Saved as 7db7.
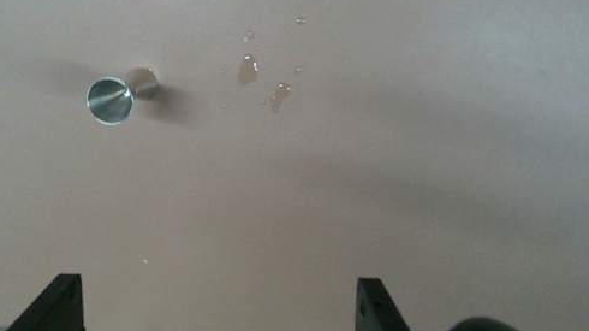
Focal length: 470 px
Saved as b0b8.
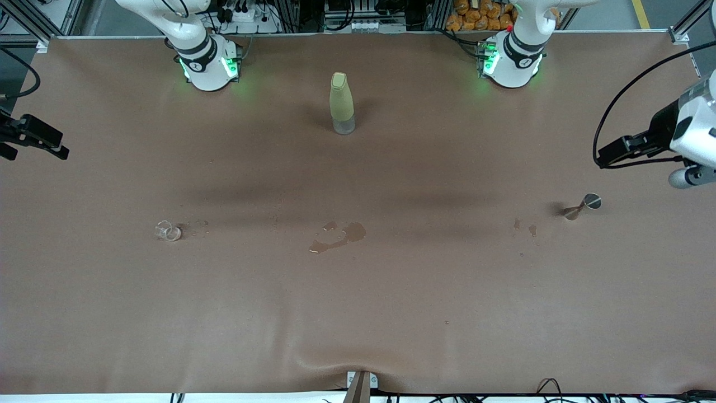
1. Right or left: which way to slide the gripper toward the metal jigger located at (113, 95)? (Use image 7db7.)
Left
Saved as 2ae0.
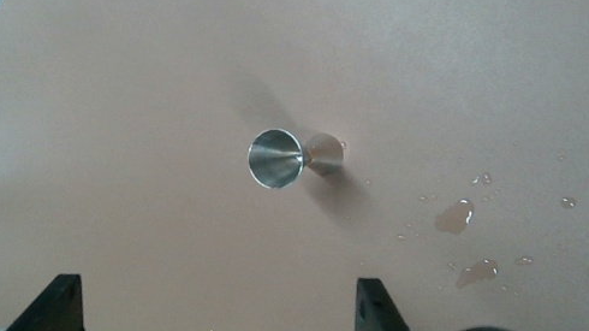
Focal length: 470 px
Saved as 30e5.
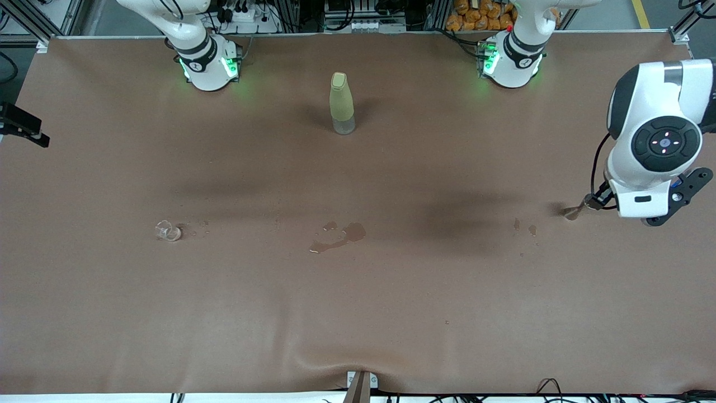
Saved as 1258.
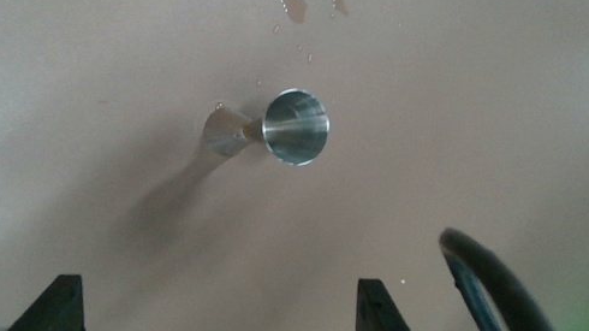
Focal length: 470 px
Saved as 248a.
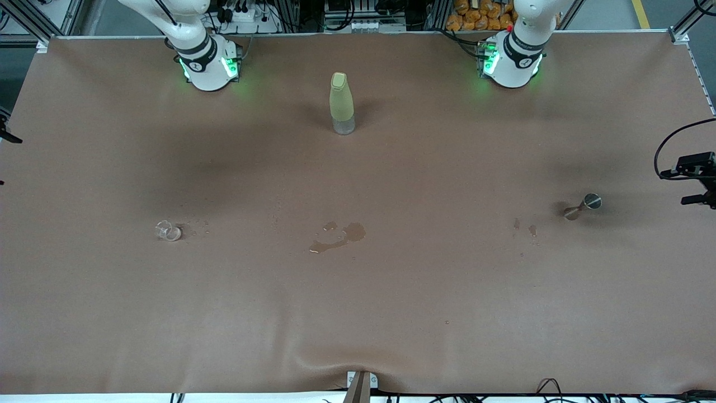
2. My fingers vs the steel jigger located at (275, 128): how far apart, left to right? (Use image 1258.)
0.028 m to the right
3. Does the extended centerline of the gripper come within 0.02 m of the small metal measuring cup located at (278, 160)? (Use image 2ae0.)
No
